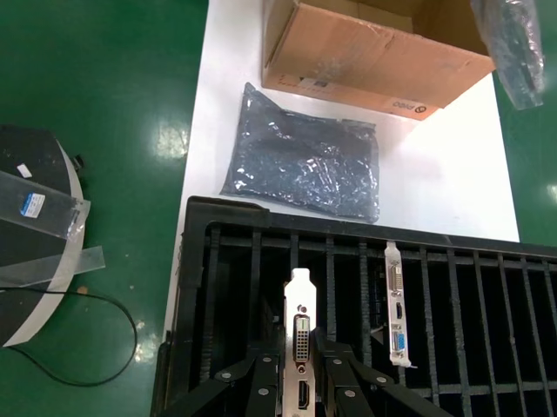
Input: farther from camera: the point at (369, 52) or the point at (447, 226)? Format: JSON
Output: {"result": "point at (447, 226)"}
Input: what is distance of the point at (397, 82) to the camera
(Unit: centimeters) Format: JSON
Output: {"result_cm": 51.1}
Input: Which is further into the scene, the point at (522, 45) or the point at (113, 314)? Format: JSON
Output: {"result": "point at (113, 314)"}
